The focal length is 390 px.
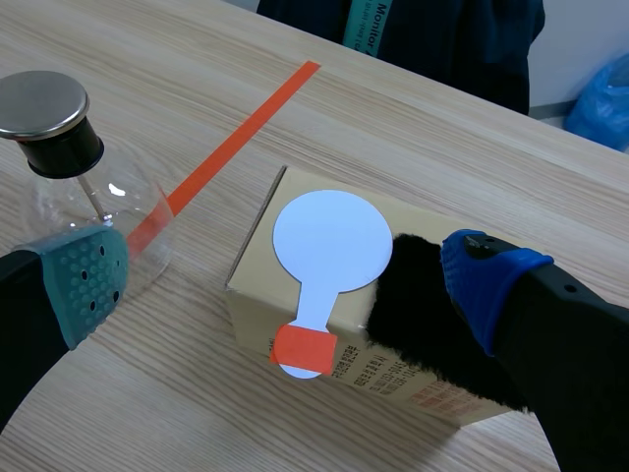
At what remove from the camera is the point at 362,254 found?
22.0cm

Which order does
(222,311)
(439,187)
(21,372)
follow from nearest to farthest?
(21,372) → (222,311) → (439,187)

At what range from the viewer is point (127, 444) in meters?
0.245

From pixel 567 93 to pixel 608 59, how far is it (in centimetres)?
16.6

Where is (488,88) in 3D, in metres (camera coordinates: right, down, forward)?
(0.255, -0.222, 0.579)

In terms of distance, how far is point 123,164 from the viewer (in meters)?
0.257

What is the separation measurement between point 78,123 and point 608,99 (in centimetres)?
180.4

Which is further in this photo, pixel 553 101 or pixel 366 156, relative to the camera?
pixel 553 101

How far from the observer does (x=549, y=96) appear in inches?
60.38

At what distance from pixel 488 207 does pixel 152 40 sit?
46.4 cm

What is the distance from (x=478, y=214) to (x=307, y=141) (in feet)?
0.635

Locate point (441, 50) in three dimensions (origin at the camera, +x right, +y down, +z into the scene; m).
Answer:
(0.170, -0.258, 0.537)

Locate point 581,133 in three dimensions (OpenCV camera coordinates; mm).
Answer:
(1062, -411, 1548)

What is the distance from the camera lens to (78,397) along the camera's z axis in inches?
10.12

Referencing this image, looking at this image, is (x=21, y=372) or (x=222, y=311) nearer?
(x=21, y=372)

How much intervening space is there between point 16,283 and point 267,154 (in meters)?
0.340

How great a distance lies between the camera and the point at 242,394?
0.269 metres

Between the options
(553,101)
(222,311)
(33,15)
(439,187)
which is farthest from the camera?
(553,101)

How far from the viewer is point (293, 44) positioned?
52.1 centimetres

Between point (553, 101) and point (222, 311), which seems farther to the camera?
point (553, 101)

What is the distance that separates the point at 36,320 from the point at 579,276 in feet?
1.331

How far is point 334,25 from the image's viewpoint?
0.570 metres

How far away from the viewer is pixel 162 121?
0.414 meters
